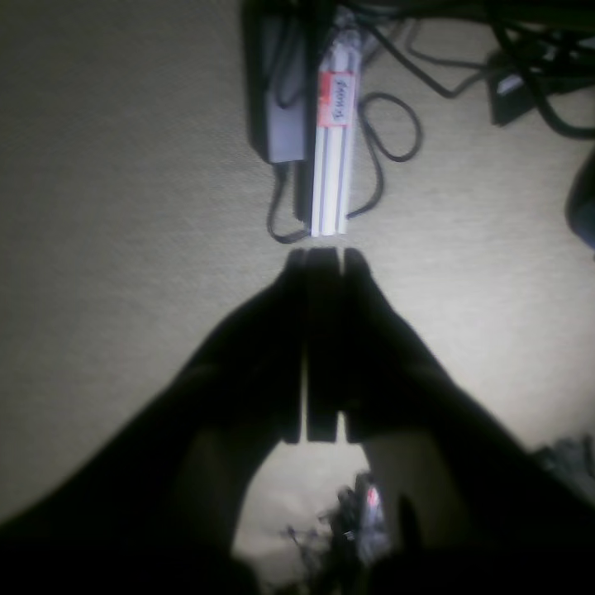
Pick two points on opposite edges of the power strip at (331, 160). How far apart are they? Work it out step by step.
Actual size ≈ 30.4 cm
Edges: (326, 236), (342, 31)
Apparent size = √((342 − 326)² + (236 − 31)²) = 206 px
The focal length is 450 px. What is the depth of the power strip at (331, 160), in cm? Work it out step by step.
Depth = focal length × actual size / apparent size = 450 × 30.4 / 206 = 66.4 cm
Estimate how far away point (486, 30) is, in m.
0.731
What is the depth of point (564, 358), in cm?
135.5
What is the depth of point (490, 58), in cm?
75.8
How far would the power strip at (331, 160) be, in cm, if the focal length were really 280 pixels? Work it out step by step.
Depth = focal length × actual size / apparent size = 280 × 30.4 / 206 = 41.3 cm
